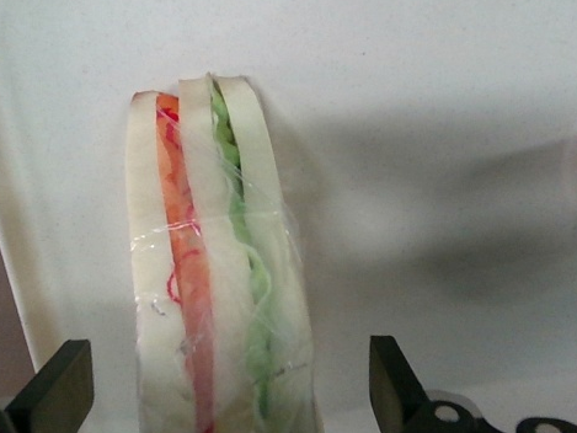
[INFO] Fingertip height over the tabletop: 38 mm
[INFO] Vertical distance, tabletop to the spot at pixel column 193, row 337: 65 mm
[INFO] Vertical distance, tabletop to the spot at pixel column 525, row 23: 0 mm
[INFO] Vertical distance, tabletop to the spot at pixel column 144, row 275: 58 mm
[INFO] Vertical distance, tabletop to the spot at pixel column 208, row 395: 71 mm
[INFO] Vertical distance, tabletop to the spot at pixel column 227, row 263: 54 mm
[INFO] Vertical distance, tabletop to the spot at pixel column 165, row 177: 39 mm
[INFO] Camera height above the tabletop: 185 mm
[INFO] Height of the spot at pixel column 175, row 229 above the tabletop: 50 mm
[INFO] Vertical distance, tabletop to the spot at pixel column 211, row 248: 53 mm
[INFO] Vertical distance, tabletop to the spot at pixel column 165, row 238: 52 mm
